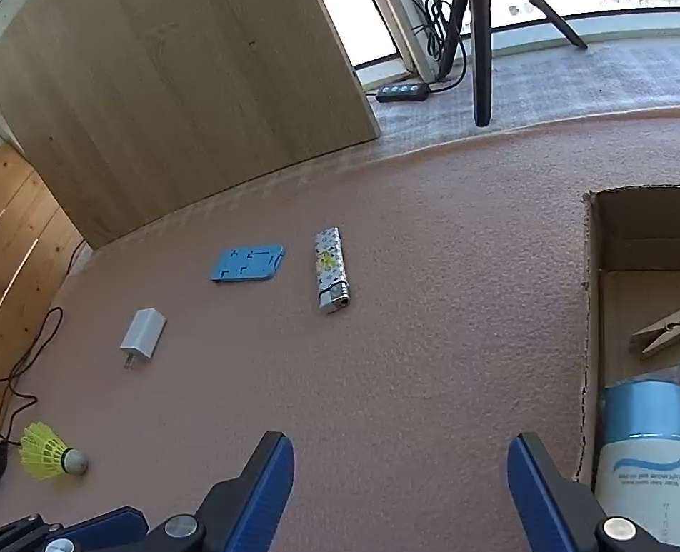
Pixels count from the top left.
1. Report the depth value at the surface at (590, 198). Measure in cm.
19 centimeters
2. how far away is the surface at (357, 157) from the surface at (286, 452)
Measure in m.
0.38 meters
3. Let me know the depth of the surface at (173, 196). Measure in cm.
58 centimeters
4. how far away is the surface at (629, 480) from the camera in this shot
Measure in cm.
14 centimeters
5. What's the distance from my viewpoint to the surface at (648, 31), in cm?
37 centimeters
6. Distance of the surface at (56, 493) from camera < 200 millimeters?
no
